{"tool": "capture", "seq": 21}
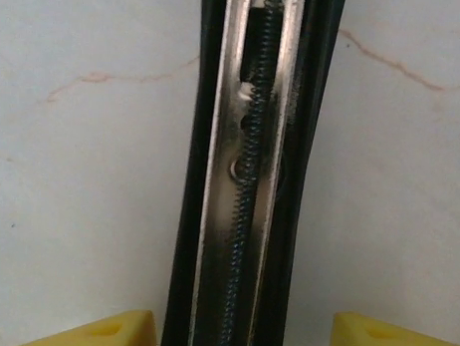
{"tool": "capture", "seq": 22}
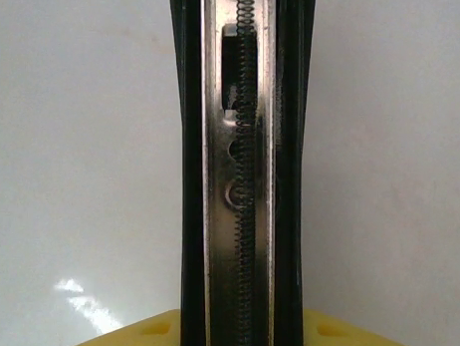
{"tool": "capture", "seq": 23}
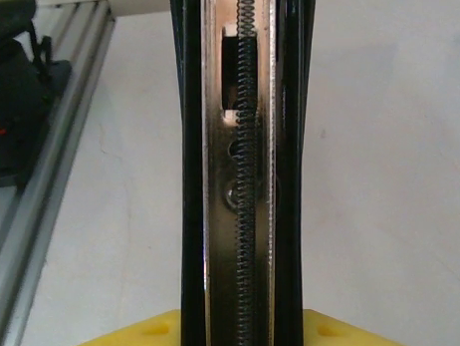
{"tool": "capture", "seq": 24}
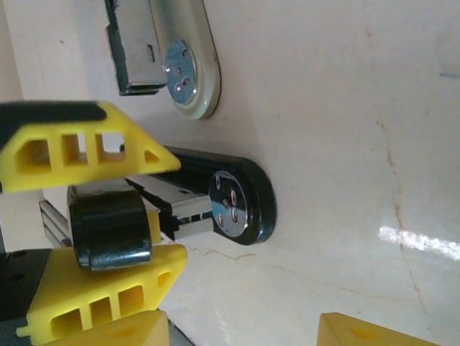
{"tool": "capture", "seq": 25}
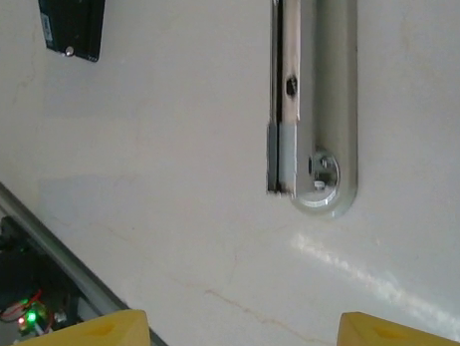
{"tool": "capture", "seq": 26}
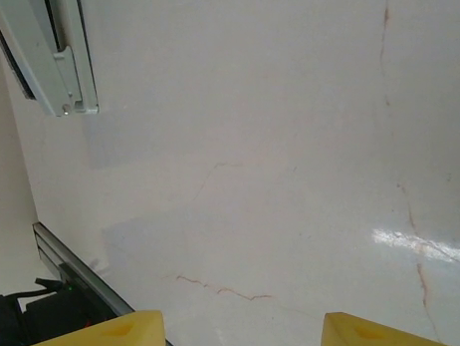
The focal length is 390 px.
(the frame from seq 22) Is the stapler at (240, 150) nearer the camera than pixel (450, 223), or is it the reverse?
The stapler at (240, 150).

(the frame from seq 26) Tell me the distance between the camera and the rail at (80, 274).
482 mm.

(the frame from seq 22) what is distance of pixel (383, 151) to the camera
111 mm.

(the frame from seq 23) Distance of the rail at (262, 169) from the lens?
66 mm.

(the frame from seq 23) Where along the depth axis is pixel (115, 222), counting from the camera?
277 mm.

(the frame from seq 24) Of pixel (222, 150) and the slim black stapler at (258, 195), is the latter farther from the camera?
No.

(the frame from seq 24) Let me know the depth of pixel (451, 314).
100 mm.

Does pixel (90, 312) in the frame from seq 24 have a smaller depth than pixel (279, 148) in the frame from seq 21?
No.

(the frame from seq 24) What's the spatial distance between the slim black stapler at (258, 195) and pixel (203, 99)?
51 mm.

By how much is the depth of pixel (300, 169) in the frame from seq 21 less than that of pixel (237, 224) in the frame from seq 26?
105 mm.

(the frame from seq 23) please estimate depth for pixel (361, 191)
279 mm.

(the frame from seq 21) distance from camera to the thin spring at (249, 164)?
78 mm.

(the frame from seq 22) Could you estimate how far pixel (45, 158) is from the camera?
129 mm.

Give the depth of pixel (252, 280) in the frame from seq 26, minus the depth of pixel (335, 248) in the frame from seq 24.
53 mm.

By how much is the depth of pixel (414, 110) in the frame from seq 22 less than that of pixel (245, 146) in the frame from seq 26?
57 mm.

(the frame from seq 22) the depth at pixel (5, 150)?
132 mm.

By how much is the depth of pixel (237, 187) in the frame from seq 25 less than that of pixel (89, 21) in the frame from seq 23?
326 mm.

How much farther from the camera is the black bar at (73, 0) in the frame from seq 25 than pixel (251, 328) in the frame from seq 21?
230 mm.

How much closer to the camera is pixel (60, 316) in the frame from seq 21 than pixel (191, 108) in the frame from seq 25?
155 mm.

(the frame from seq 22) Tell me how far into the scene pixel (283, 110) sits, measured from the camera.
68 mm.

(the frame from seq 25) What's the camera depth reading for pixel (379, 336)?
75 mm.

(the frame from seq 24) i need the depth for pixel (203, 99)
171 mm.

